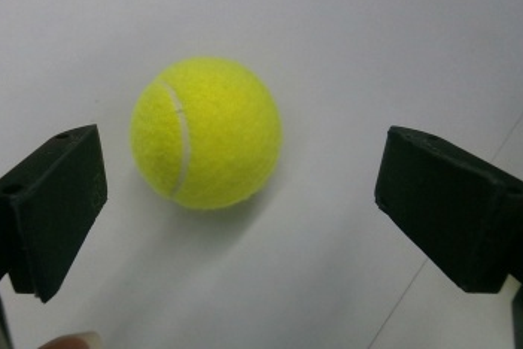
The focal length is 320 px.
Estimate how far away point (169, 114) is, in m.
0.118
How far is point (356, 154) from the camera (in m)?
0.186
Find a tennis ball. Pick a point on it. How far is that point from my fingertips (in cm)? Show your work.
Where the fingertips would meet: pixel (234, 156), depth ~ 10.8 cm
Tennis ball: pixel (206, 127), depth ~ 11.6 cm
Forward = object depth - fingertip depth = 11.6 - 10.8 = 0.8 cm
Right of the fingertips ~ -1.0 cm
Down from the fingertips ~ -1.1 cm
Distance = sqrt(forward**2 + right**2 + down**2) = sqrt(0.8**2 + (-1.0)**2 + (-1.1)**2) = 1.7 cm
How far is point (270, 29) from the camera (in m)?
0.215
